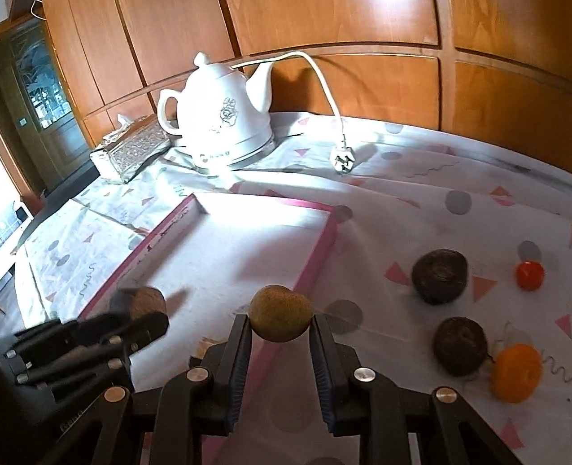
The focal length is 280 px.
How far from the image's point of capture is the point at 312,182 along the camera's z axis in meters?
0.32

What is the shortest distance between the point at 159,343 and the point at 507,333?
0.29m

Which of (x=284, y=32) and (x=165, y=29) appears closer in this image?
(x=284, y=32)

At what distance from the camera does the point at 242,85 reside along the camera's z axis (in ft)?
1.22

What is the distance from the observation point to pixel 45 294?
0.962ft

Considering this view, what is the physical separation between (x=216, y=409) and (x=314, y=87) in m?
0.48

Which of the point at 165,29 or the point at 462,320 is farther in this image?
the point at 165,29

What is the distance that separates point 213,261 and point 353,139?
0.29 meters

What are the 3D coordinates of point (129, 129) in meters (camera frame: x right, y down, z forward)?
(-0.348, -0.235, 0.518)

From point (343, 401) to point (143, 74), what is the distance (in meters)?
0.87

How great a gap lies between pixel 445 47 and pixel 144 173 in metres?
0.60

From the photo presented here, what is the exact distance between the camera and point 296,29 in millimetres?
373

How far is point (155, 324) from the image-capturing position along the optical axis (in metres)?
0.16

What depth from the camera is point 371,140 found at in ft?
1.32

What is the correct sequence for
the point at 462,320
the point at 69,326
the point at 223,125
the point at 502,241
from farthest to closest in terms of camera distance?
1. the point at 223,125
2. the point at 502,241
3. the point at 462,320
4. the point at 69,326

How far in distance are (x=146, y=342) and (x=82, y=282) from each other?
0.24 metres

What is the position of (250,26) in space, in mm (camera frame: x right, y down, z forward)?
(-62, -384, 405)

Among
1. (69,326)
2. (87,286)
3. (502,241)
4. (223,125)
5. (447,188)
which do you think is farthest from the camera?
(223,125)

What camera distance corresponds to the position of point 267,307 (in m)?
0.11

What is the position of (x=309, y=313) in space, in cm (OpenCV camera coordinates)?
(1.0, 3.4, 11.3)

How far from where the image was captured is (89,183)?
63.7 cm

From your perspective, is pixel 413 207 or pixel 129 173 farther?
pixel 129 173

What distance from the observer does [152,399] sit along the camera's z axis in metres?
0.07
